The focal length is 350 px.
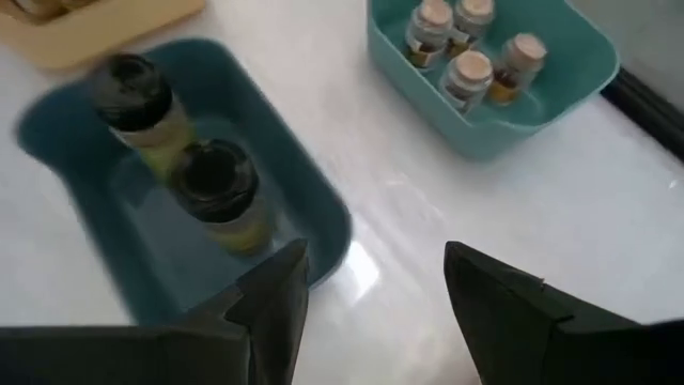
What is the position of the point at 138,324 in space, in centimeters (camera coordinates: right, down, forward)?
(-12.6, 7.9, 20.8)

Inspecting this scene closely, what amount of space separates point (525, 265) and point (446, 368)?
110 mm

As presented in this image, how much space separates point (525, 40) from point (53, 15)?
0.44 metres

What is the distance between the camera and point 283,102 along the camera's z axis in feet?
1.12

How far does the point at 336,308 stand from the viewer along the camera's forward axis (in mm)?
269

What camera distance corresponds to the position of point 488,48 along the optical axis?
14.81 inches

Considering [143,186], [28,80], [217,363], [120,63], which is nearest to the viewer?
[217,363]

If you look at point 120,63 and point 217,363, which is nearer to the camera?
point 217,363

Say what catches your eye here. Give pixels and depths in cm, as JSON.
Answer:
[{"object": "dark-blue bin", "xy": [321, 229], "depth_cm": 27.5}]

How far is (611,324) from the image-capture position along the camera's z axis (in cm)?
5.7

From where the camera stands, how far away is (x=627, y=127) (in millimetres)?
360

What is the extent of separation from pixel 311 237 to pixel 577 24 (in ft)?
0.98

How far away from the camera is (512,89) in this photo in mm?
330

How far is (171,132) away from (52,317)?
0.17 meters

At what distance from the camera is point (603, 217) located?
1.037 feet

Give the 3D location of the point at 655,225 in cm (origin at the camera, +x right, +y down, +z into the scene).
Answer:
(28.6, 2.9, 31.6)

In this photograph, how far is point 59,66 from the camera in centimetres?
31.1

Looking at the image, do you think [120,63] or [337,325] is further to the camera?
[337,325]
